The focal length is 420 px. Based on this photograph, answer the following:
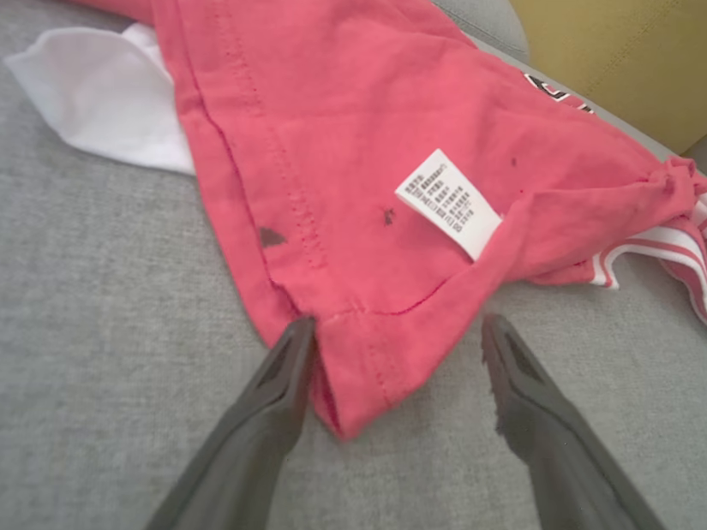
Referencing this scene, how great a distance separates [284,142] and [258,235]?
0.109 ft

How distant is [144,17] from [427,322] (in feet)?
0.432

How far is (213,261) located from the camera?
11.2cm

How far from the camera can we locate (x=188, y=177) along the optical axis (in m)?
0.123

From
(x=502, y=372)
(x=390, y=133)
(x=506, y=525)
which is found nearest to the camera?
(x=502, y=372)

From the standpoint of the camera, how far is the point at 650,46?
0.510 m

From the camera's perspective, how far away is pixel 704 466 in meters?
0.157

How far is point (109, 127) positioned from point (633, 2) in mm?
640

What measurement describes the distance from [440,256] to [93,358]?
92mm

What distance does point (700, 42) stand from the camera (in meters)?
0.498

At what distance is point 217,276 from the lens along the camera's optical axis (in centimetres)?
11.1

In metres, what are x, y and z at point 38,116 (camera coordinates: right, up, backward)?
(-0.081, 0.038, -0.115)

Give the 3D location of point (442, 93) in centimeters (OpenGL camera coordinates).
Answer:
(3.5, 6.8, -16.7)

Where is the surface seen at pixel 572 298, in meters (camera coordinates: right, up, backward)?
(0.095, -0.014, -0.171)

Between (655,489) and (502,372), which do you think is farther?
(655,489)

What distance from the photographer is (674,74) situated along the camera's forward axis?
533 millimetres

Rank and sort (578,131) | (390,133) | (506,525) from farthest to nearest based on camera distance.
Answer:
1. (578,131)
2. (390,133)
3. (506,525)

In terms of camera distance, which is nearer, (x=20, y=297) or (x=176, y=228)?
(x=20, y=297)

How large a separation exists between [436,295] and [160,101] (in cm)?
10.0

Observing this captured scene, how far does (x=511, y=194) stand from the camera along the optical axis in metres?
0.157

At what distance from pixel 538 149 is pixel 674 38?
52.3 cm

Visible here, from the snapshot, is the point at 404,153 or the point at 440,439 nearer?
the point at 440,439

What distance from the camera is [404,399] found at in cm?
10.4
